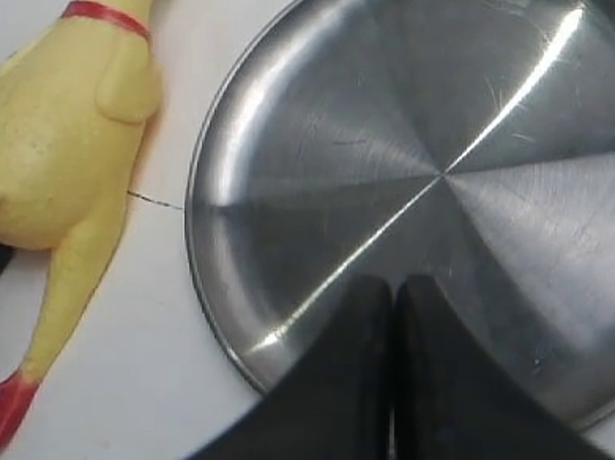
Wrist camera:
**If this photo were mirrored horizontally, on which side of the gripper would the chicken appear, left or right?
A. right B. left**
A

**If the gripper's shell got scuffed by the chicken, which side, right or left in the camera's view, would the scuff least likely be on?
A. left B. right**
B

